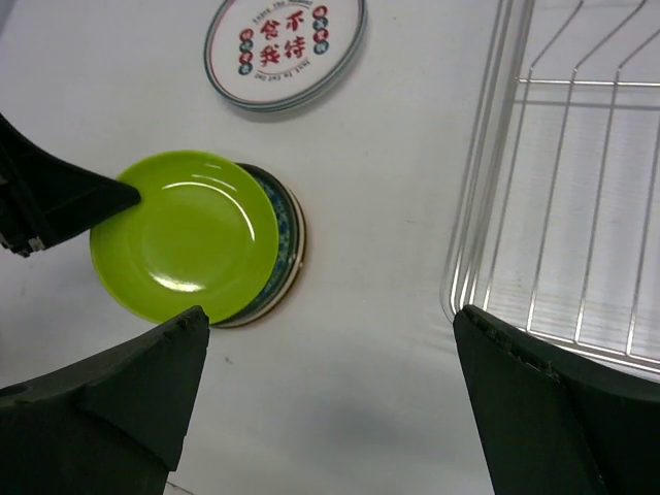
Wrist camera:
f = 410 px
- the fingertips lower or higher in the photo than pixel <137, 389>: Higher.
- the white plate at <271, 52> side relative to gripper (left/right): Left.
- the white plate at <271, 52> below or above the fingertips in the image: Above.
